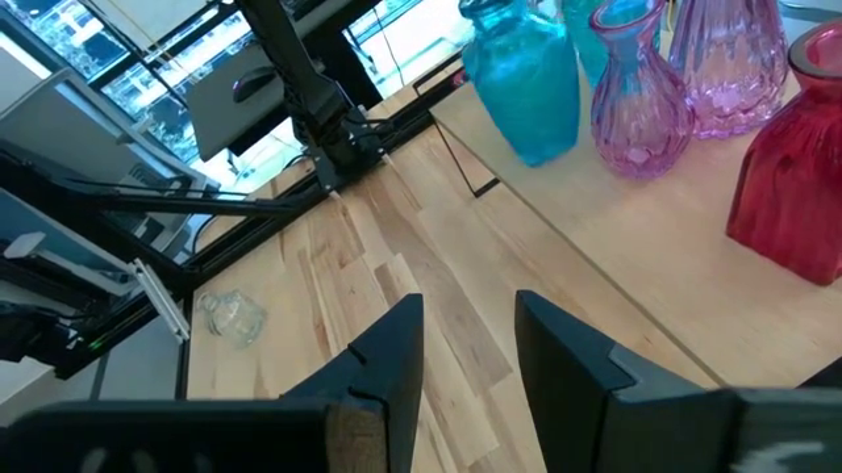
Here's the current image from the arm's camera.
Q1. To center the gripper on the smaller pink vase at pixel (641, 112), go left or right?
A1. Right.

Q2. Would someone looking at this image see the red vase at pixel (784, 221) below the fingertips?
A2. No.

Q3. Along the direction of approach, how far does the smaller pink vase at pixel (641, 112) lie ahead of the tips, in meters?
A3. About 0.166 m.

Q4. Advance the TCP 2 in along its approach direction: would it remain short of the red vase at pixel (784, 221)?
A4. Yes.

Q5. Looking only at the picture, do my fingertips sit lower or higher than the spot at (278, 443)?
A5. Higher.

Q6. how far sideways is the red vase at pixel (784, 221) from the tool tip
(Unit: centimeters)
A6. Right by 15.6 cm.

